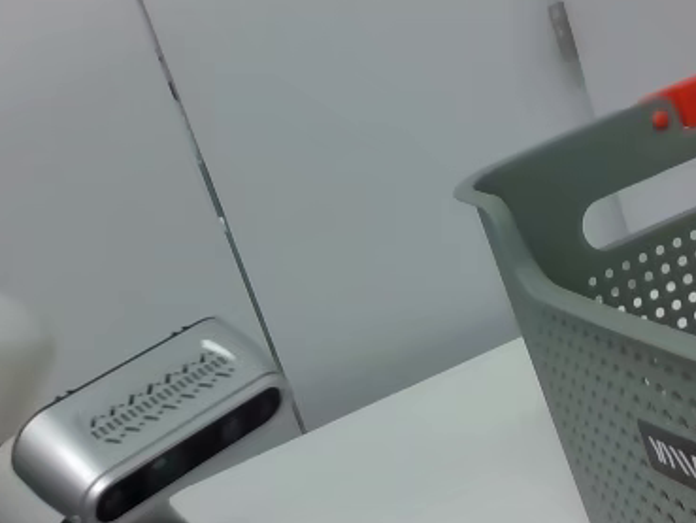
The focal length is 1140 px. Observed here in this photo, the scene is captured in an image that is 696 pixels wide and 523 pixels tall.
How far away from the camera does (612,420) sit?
479 millimetres

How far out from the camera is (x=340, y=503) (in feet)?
2.42

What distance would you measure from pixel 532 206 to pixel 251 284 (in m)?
0.38

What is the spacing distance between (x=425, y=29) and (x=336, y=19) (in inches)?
2.76

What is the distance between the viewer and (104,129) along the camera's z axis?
2.834 ft

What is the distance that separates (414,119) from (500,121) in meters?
0.07

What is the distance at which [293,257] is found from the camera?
917mm

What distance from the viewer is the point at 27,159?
0.86 m

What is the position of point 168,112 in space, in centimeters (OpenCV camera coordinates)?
(-13.7, -11.4, 87.0)

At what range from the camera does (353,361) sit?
37.30 inches

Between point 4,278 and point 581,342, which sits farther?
point 4,278

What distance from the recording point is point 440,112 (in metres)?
0.91

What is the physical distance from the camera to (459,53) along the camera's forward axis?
35.56 inches

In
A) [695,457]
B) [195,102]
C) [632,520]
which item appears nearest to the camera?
[695,457]

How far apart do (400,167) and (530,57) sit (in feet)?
0.43

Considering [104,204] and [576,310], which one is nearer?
[576,310]

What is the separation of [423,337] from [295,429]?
13.2cm

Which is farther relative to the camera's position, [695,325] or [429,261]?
[429,261]

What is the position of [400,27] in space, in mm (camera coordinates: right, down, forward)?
(40, -181, 890)

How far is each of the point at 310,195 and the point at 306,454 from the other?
207 mm

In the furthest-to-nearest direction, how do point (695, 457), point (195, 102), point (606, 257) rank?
point (195, 102), point (606, 257), point (695, 457)

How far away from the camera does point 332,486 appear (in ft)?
2.52

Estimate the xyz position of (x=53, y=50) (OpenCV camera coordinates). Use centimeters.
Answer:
(-21.8, -15.7, 84.2)
